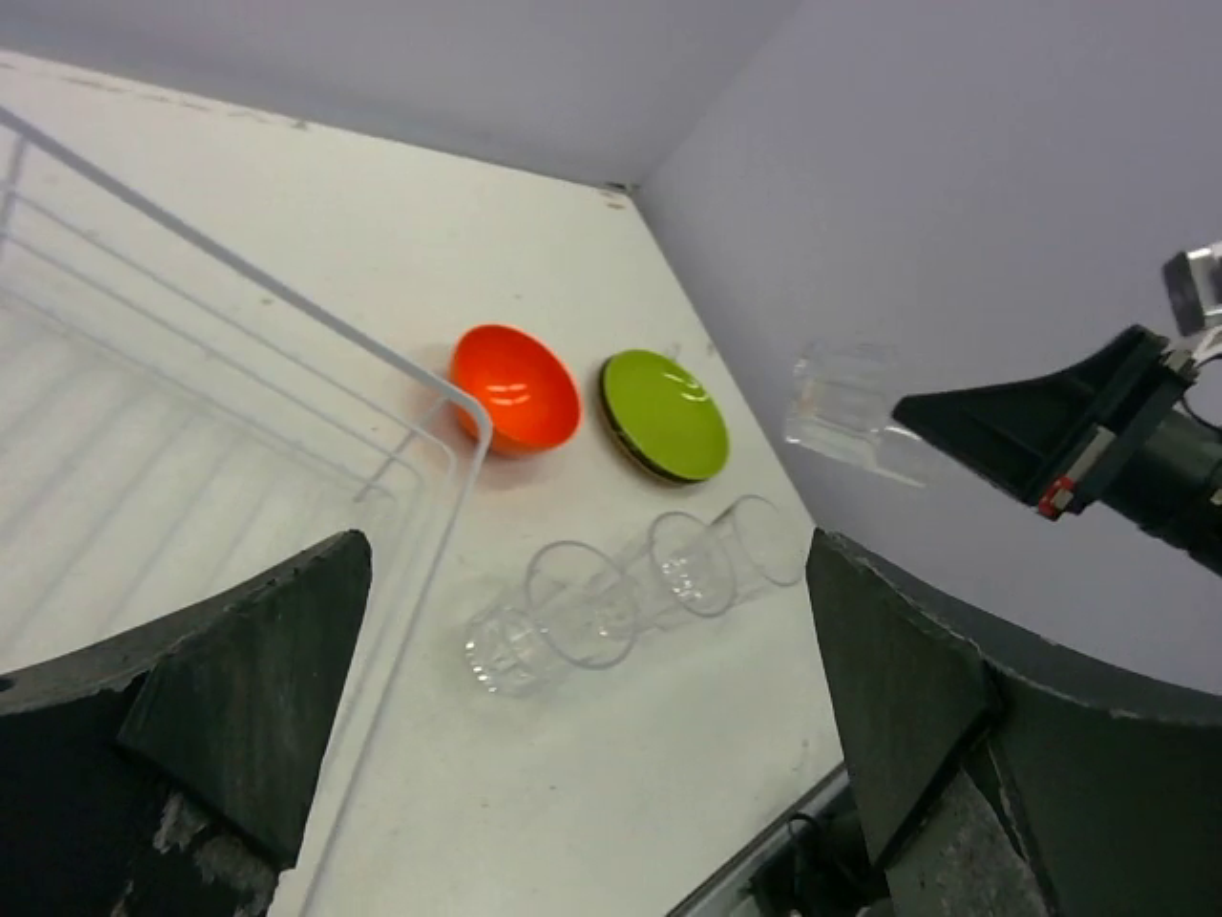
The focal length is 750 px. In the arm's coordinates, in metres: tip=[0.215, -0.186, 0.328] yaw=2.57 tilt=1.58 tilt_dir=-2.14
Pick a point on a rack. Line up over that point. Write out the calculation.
Rack: at (201, 425)
Going straight down, the gripper lands at: (180, 894)
Offset right in the picture ≈ -0.079 m (measured in the arm's xy plane; from this camera angle, the point appears right of the landing spot)
Offset up in the picture ≈ 0.244 m
Picture right, in the arm's axes = (cos(yaw), sin(yaw)) = (cos(2.57), sin(2.57)) = (-0.841, 0.541)
Picture up, in the arm's axes = (-sin(yaw), cos(yaw)) = (-0.541, -0.841)
Move = offset right × picture right + offset up × picture up = -0.079 × (-0.841, 0.541) + 0.244 × (-0.541, -0.841) = (-0.066, -0.248) m
New position = tip + move = (0.215, -0.186) + (-0.066, -0.248) = (0.149, -0.434) m
Length of the move = √((-0.066)² + (-0.248)²) = 0.257 m
Lined up already (within 0.02 m)? 0.257 ≥ 0.02, so no
